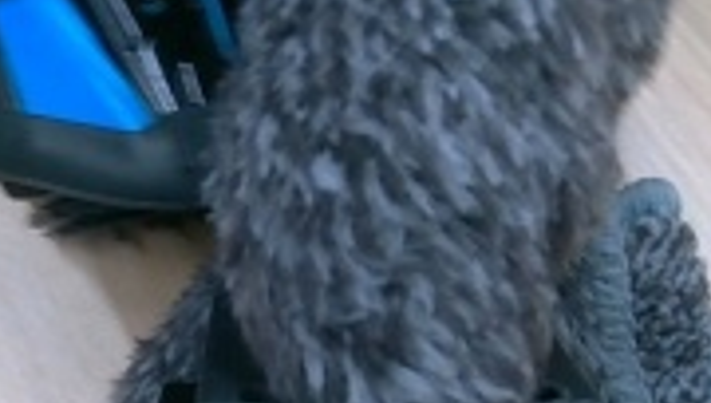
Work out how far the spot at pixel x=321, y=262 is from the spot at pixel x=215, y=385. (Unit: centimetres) ~1.5 cm
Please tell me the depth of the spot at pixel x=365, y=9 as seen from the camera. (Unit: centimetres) ~7.8 cm
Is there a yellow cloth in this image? nope
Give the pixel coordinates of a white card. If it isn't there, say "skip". skip
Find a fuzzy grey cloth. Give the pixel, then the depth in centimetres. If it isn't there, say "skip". x=424, y=195, 7.3 cm
